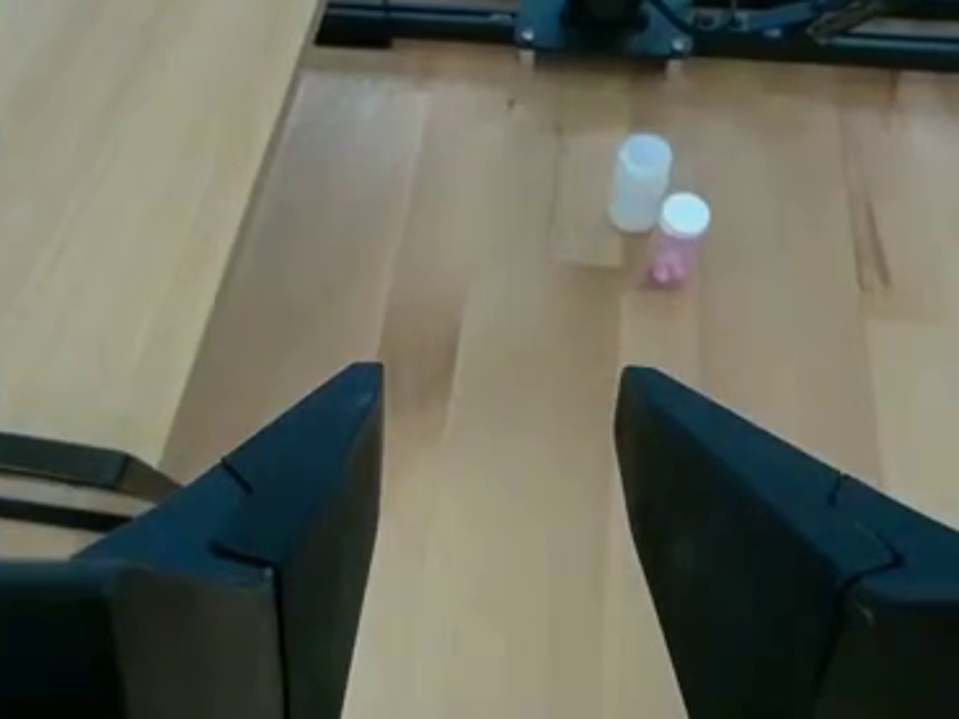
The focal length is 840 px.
How far is the pink bottle at column 683, row 226 from the end of the gripper fingers?
Options: 18 cm | 78 cm | 160 cm | 38 cm
38 cm
